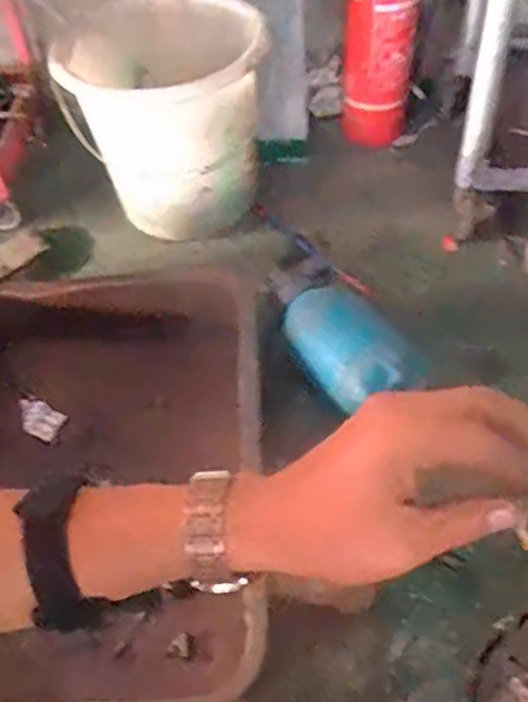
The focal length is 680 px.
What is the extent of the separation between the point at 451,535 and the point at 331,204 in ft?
3.713

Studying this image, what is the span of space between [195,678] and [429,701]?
0.850 ft

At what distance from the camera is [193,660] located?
76.0 cm

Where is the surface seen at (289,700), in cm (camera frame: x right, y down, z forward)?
(2.6, 36.7, 69.4)

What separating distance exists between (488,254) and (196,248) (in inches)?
18.79

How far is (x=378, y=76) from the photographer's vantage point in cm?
115.9

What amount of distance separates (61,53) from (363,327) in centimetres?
60.8

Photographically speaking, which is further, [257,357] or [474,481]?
[257,357]

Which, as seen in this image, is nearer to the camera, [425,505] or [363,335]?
[425,505]

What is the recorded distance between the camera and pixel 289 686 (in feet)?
2.301

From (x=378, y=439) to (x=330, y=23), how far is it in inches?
48.26

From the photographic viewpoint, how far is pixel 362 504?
0.285m

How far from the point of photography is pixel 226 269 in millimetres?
1195

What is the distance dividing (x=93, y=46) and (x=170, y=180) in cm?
22.4

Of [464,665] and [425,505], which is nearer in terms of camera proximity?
[425,505]

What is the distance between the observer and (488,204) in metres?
1.096

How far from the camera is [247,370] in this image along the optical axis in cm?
95.9

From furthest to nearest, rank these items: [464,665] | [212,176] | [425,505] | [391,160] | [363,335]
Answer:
1. [391,160]
2. [212,176]
3. [363,335]
4. [464,665]
5. [425,505]

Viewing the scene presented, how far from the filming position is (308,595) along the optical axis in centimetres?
72.1

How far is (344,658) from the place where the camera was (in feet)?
2.339

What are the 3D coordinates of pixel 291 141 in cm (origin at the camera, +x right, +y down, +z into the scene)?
(5.2, -38.8, 129.2)

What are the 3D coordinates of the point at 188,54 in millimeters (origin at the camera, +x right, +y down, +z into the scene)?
(-126, -494, 1177)

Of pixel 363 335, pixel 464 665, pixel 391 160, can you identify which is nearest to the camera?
pixel 464 665
